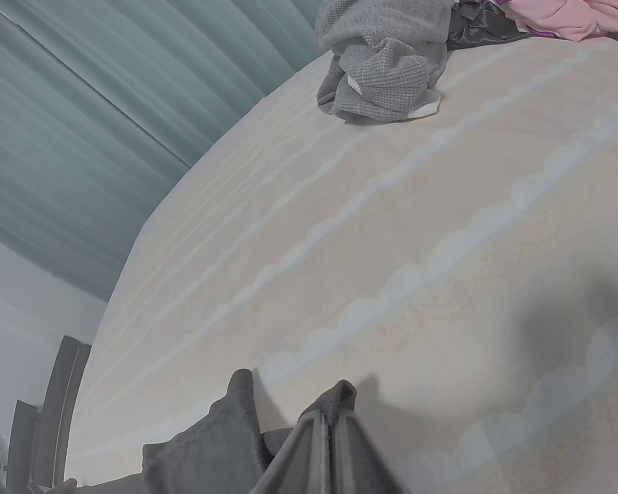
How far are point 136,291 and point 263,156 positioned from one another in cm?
41.4

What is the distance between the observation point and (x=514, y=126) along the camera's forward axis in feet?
0.41

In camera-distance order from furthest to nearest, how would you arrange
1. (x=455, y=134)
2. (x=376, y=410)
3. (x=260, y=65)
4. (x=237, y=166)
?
(x=260, y=65) > (x=237, y=166) > (x=455, y=134) > (x=376, y=410)

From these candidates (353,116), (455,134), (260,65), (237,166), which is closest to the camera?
(455,134)

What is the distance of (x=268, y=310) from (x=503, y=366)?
5.50 inches

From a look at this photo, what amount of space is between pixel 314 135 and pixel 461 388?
0.30m

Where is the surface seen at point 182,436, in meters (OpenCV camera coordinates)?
(-0.098, 0.136, 0.137)

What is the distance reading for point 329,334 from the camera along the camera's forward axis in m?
0.12

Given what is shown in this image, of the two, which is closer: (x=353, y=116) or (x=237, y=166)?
(x=353, y=116)

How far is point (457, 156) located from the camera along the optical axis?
0.14 meters

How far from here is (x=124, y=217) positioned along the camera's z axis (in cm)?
154.6

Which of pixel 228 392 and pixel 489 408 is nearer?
pixel 489 408

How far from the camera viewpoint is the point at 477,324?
82 millimetres

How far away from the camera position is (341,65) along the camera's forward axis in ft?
0.72

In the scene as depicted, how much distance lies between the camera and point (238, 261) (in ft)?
0.76

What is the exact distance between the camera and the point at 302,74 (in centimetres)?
74.9

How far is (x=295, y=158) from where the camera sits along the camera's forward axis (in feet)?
0.95

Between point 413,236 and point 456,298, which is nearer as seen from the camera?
point 456,298

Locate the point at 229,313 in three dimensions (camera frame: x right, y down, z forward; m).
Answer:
(-0.066, 0.053, 0.193)

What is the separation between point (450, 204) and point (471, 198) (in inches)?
0.47

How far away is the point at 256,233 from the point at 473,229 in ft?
0.61

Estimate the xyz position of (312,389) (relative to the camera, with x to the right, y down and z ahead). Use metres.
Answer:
(0.001, 0.071, 0.110)

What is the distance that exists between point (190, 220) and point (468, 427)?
50.9 cm
